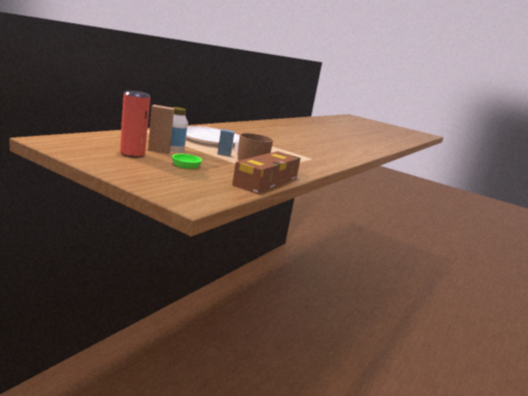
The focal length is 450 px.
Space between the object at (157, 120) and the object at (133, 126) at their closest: 0.030m
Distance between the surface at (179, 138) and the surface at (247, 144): 0.162m
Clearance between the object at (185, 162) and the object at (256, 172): 0.105m
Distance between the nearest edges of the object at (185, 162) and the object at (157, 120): 0.055m
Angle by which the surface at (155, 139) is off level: 90°
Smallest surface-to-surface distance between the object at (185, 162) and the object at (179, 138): 0.070m
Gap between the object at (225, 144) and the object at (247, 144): 0.024m
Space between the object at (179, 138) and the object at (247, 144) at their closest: 0.126m
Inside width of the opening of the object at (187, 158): 0.057m
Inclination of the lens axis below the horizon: 19°
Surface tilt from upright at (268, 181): 0°
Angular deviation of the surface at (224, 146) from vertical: 0°
